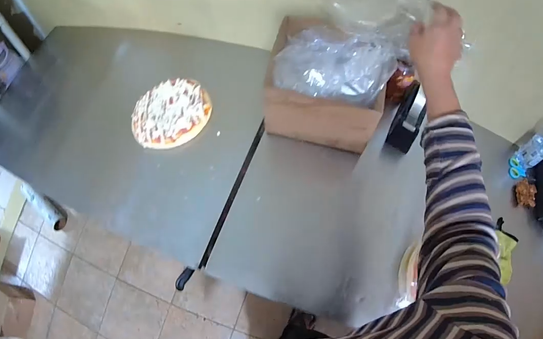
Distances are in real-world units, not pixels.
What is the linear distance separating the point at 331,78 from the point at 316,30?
169 millimetres

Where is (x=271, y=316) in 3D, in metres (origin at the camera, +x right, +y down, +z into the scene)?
(0.005, 0.601, 1.189)

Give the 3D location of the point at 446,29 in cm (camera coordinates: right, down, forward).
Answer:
(24.7, -20.2, 36.1)

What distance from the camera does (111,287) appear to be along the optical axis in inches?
48.75

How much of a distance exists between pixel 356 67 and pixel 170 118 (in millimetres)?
426

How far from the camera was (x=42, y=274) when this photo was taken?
1.227m

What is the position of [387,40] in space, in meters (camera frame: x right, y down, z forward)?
(0.248, -0.281, 0.604)

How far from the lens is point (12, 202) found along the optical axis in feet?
4.508

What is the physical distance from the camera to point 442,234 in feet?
1.002

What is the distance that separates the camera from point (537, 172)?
0.674 m

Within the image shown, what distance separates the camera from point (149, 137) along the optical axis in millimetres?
684

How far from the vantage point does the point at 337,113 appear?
57.3 centimetres

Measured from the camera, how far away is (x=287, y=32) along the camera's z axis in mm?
655

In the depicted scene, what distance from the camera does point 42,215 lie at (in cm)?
128.9
